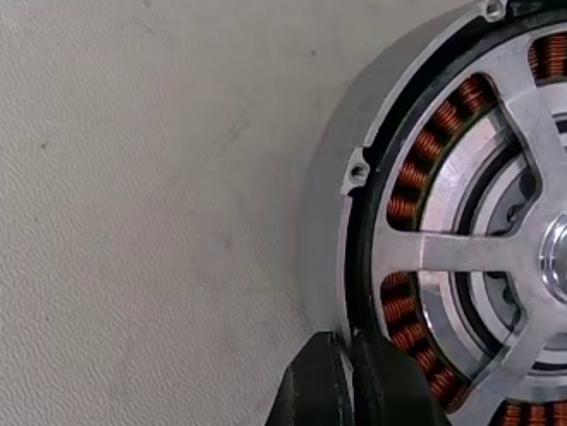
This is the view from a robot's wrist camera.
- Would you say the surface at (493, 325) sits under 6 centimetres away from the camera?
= No.
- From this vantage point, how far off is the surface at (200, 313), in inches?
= 5
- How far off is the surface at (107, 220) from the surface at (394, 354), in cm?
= 6
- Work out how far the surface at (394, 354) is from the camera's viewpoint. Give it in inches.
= 3
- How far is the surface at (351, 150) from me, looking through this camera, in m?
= 0.10
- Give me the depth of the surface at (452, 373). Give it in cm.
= 11
